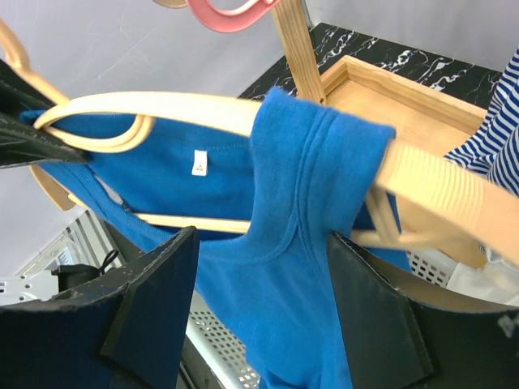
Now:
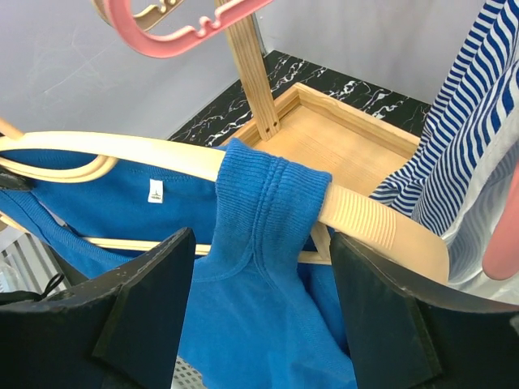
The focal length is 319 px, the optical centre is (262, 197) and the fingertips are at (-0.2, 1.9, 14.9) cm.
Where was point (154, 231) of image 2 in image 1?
[203, 206]
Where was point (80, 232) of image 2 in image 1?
[133, 207]
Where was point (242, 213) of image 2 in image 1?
[283, 174]
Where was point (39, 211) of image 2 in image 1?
[95, 184]
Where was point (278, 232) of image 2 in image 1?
[325, 197]
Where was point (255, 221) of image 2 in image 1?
[298, 183]
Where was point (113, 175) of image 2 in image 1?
[161, 147]
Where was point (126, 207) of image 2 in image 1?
[174, 181]
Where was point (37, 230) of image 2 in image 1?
[95, 205]
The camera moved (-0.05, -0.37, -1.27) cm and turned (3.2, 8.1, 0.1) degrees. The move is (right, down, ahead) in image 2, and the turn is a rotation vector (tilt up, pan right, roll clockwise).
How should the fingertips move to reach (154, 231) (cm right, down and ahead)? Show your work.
Same point in image 1: (203, 206)
Lens distortion: small
Without the rotation = (203, 206) rotated by (-3.2, -8.1, -0.1) degrees = (155, 225)
Parallax in y = 225 - 231 = -6 px, too small to triangulate
Estimated depth ~ 24.2 cm
Right of the camera = (x - centre x) * depth / focal length = (154 - 262) * 24.2 / 319 = -8.2 cm
Down from the camera = (y - centre y) * depth / focal length = (231 - 197) * 24.2 / 319 = 2.6 cm
From the fingertips = (right, down, depth) - fingertips = (-8.2, 2.6, 24.2) - (-0.2, 1.9, 14.9) = (-8.0, 0.7, 9.3) cm
Between the fingers? no
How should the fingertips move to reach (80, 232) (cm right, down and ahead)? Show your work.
Same point in image 1: (133, 207)
Lens distortion: small
Without the rotation = (133, 207) rotated by (-3.2, -8.1, -0.1) degrees = (76, 227)
Parallax in y = 227 - 232 = -5 px, too small to triangulate
Estimated depth ~ 25.6 cm
Right of the camera ~ -14.8 cm
Down from the camera ~ 2.8 cm
From the fingertips = (right, down, depth) - fingertips = (-14.8, 2.8, 25.6) - (-0.2, 1.9, 14.9) = (-14.6, 0.9, 10.7) cm
Between the fingers? no
